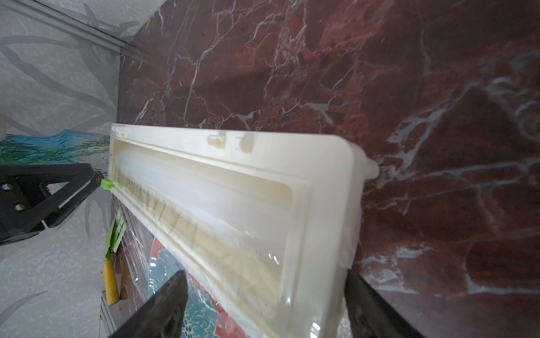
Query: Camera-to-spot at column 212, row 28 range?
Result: ~25.4 centimeters
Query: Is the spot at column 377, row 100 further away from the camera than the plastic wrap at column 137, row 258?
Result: no
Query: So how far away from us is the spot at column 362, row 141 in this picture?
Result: ~13.2 centimeters
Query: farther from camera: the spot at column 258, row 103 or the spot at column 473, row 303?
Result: the spot at column 258, row 103
